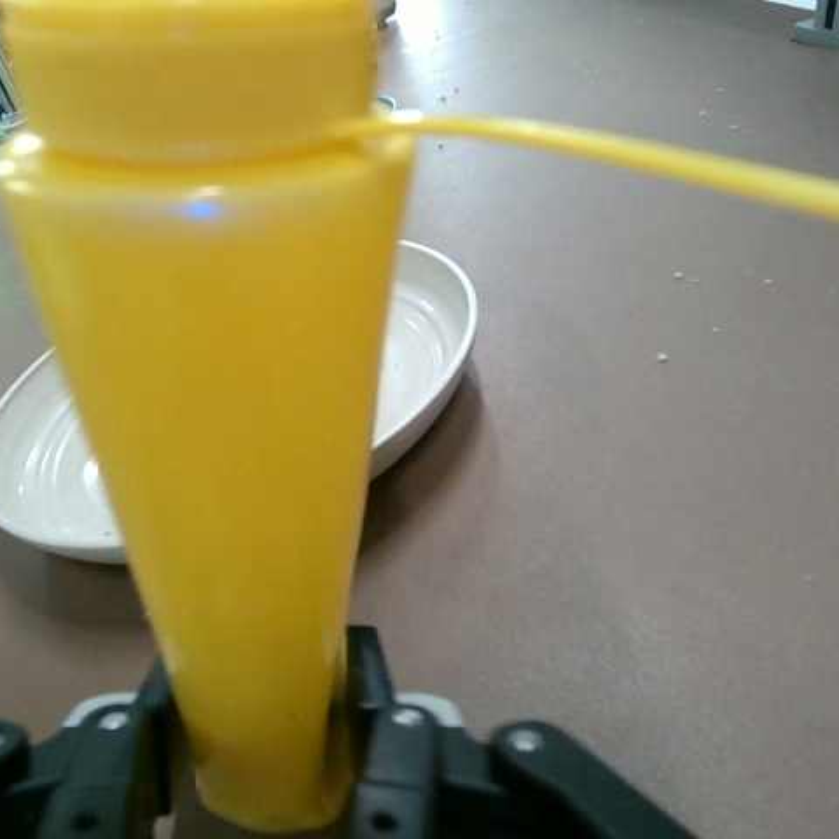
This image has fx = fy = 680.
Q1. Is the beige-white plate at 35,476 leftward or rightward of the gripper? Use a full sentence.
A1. To bring the tool in line with the beige-white plate at 35,476, nudge it left.

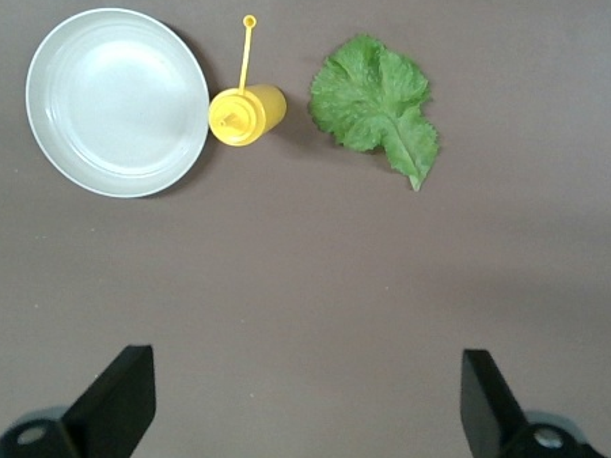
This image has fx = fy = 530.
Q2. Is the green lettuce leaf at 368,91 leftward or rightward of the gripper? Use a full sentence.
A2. To bring the tool in line with the green lettuce leaf at 368,91, nudge it right.

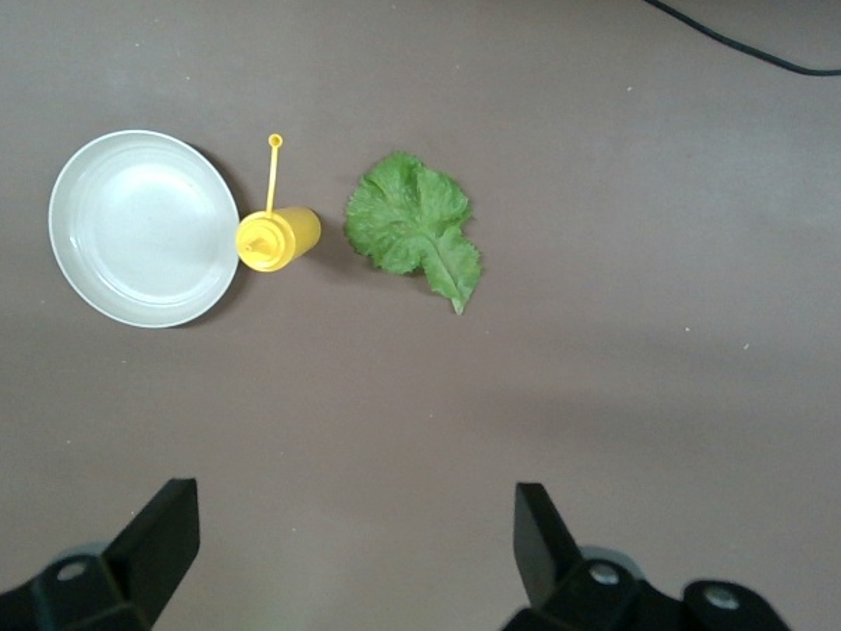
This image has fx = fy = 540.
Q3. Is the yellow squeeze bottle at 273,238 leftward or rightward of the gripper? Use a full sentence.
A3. To bring the tool in line with the yellow squeeze bottle at 273,238, nudge it left.

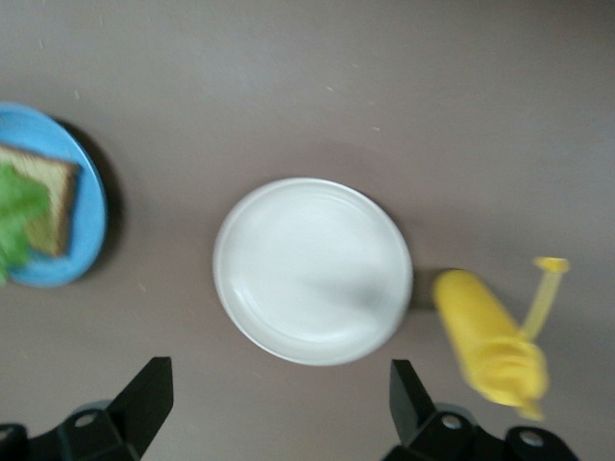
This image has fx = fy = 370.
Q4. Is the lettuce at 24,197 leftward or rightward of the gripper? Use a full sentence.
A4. To bring the tool in line with the lettuce at 24,197, nudge it left.

